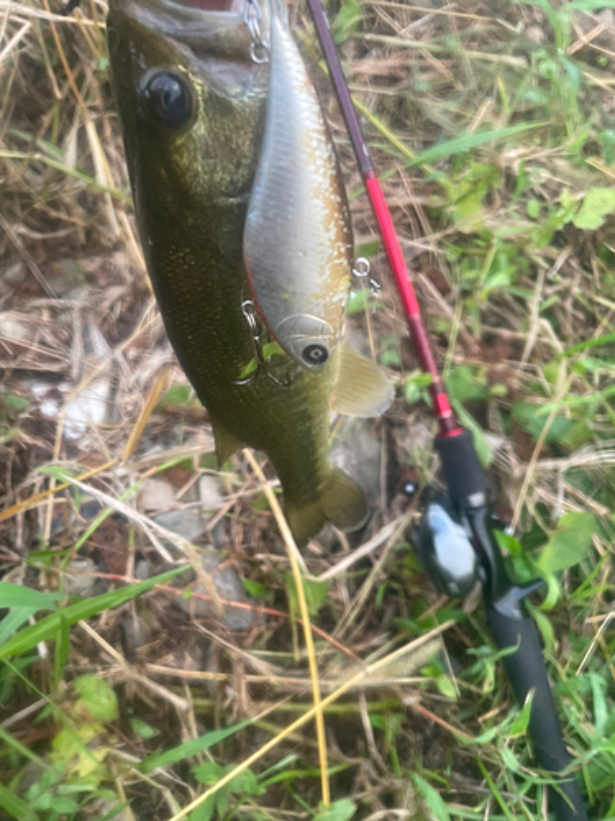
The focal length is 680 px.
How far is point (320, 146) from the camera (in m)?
0.237
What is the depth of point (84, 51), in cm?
41.0
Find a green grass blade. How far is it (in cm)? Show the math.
Pixel: (469, 143)
Endpoints: (405, 165), (545, 123)
Size in the image = √((545 − 405)² + (165 − 123)²) = 146 px
True size ≈ 8.2 cm
Depth = focal length × true size / size in the image = 680 × 8.2 / 146 = 38.2 cm
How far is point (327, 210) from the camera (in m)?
0.242
